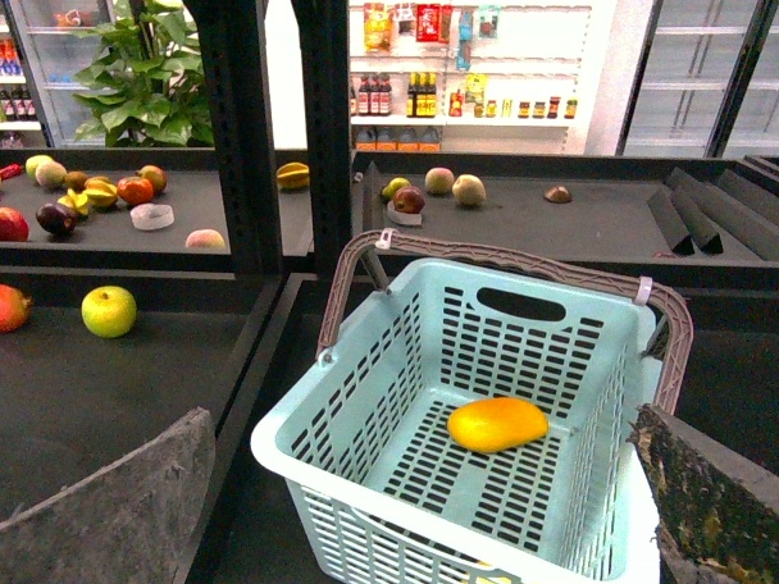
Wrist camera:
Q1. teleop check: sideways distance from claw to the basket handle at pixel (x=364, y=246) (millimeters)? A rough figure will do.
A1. Close to 12 millimeters to the left.

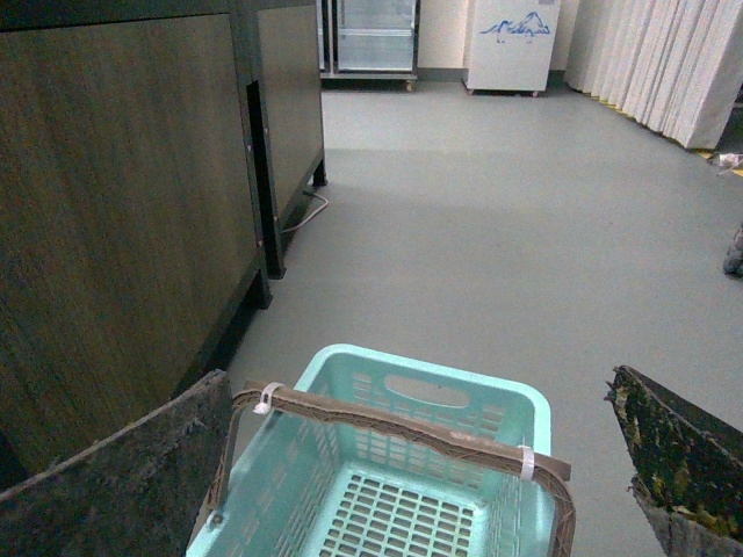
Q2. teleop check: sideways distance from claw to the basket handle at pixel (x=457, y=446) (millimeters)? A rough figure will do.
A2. Close to 52 millimeters to the right.

